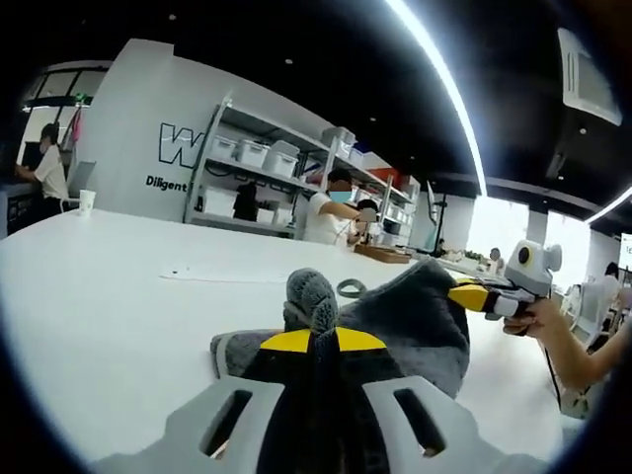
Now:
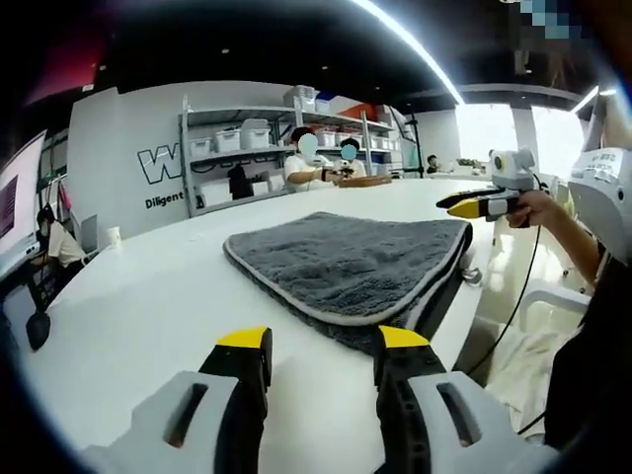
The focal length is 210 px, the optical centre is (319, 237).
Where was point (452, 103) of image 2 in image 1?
[475, 192]
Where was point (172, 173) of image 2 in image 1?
[185, 161]
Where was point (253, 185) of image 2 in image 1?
[259, 210]
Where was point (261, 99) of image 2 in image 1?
[300, 126]
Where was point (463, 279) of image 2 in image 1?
out of view
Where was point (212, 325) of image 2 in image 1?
out of view
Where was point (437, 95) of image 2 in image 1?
[465, 181]
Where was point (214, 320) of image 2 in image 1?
out of view
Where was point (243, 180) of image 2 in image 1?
[251, 200]
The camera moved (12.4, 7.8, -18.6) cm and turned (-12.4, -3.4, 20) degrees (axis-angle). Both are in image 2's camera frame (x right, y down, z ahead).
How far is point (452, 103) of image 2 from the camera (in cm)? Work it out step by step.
In image 1: (475, 192)
Lens distortion: too large to triangulate
Estimated depth ≈ 396.2 cm
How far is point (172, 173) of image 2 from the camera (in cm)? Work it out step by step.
In image 1: (185, 161)
Lens distortion: too large to triangulate
Estimated depth ≈ 209.3 cm
